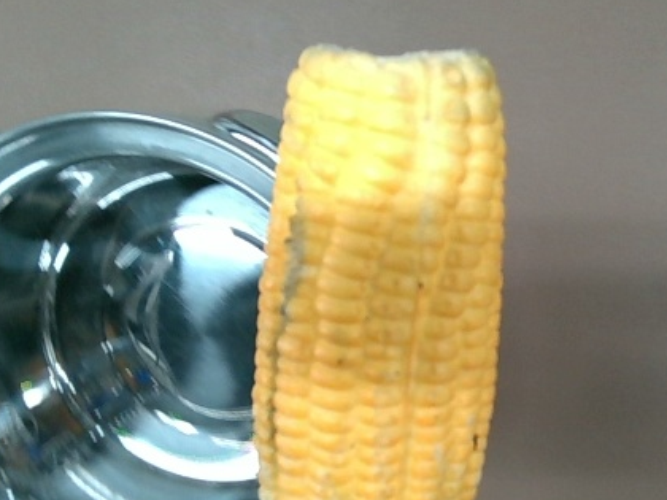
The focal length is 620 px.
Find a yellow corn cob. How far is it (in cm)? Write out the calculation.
Location: (381, 283)
Edge pixels: (257, 364), (494, 377)
Size in the image = sqrt((494 - 257)^2 + (377 - 364)^2) = 237 px
Actual size ≈ 4.4 cm
Depth = focal length * actual size / size in the image = 620 * 4.4 / 237 = 11.5 cm
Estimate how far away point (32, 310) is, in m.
0.320
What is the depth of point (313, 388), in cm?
11.0
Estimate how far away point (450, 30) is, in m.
0.364
